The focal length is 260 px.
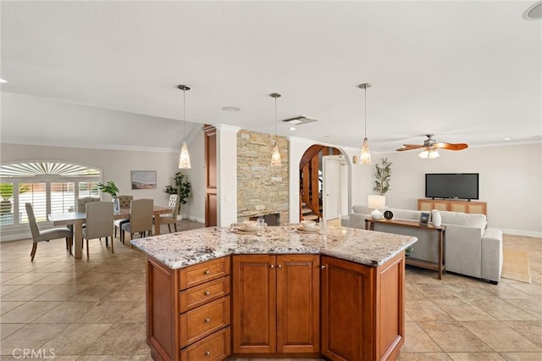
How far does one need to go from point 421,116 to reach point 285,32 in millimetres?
3251

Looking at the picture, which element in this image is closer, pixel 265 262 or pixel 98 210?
pixel 265 262

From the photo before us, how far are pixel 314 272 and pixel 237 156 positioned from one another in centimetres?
348

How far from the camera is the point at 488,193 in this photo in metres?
7.36

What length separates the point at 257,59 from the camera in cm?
218

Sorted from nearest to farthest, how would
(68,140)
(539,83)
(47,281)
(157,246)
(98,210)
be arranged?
(157,246) < (539,83) < (47,281) < (98,210) < (68,140)

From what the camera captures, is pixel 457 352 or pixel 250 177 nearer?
pixel 457 352

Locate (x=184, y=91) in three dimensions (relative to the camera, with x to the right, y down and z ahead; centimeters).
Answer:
(-99, -101, 300)

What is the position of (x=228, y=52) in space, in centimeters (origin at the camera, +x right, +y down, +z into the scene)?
(-33, -100, 204)

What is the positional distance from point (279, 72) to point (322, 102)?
1.11 metres

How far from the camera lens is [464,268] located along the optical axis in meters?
3.88

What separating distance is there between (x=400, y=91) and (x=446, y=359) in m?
2.60

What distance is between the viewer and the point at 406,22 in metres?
1.65

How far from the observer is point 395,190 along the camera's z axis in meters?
9.07

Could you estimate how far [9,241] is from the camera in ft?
19.9

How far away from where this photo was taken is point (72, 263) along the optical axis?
4.58m

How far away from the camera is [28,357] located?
2.20m

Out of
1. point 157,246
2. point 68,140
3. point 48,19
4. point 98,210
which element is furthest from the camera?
point 68,140

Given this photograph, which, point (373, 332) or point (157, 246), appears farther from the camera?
point (157, 246)

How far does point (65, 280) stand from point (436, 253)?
5555 millimetres

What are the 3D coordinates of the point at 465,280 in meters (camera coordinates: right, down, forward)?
(2.82, 1.46, 3.81)

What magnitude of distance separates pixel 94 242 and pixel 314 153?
6.39 meters

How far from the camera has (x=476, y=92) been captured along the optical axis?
3004 mm
